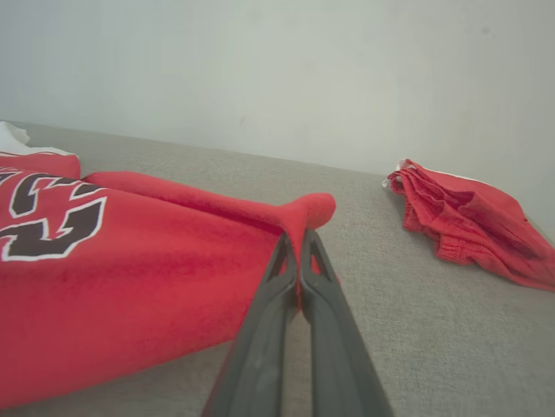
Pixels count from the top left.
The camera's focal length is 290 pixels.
From the viewpoint of this shot, is the surface at (163, 289) under 9 centimeters away? Return a boolean. Answer: false
The surface at (74, 58) is less than 27 centimeters from camera, true? Return a boolean. Answer: false
Which one is deeper in the image, the surface at (311, 14) or the jersey seen at (112, 261)? Answer: the surface at (311, 14)
The surface at (93, 319) vs the surface at (387, 40), which is nearer the lens? Answer: the surface at (93, 319)
What's the distance from my viewpoint to the surface at (513, 52)? Give it in centimetres. Answer: ~42.0 centimeters
